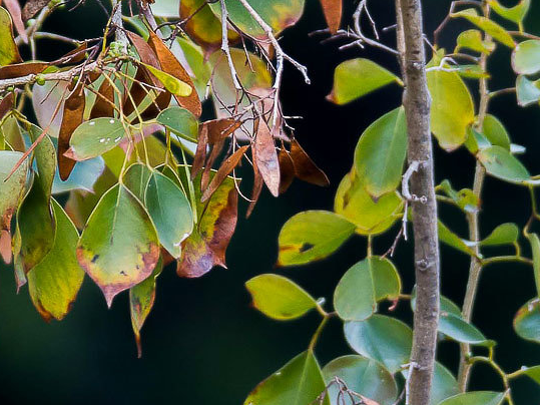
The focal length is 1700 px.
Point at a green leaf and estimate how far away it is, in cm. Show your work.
Pixel: (37, 211)
Edges: (27, 272), (47, 139)
Span in the image = sqrt((47 - 27)**2 + (272 - 139)**2) = 134 px
True span ~ 5.1 cm
Distance from the camera = focal length * true span / span in the image = 1700 * 5.1 / 134 = 64.7 cm
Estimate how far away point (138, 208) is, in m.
0.630
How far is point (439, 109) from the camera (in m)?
0.730
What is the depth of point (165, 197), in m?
0.634
